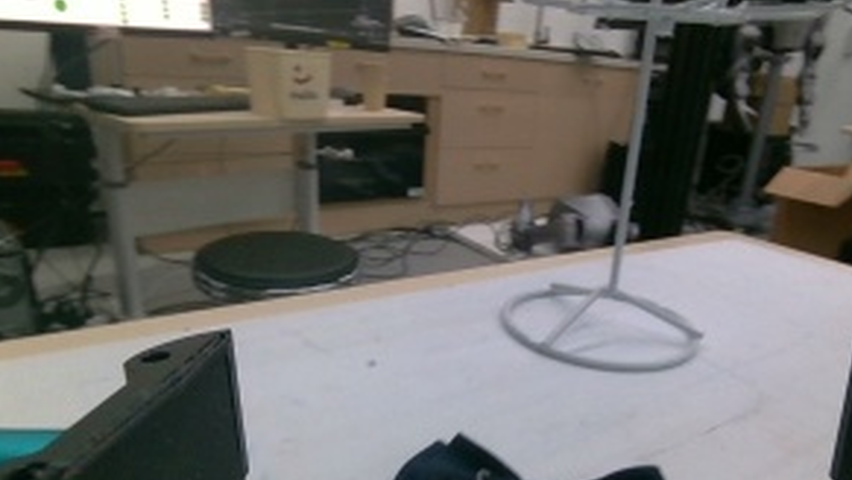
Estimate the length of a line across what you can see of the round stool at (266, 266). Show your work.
Actual size ~ 29.1 cm
Edge pixels: (194, 266), (355, 266)
Size in the image = 355 - 194 = 161 px
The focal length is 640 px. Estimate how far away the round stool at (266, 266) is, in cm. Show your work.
Distance = focal length * actual size / size in the image = 640 * 29.1 / 161 = 115.7 cm
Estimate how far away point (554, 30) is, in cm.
318.4
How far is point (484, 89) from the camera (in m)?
2.894
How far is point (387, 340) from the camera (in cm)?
40.0
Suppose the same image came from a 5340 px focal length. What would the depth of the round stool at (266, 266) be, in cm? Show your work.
Distance = focal length * actual size / size in the image = 5340 * 29.1 / 161 = 965.2 cm
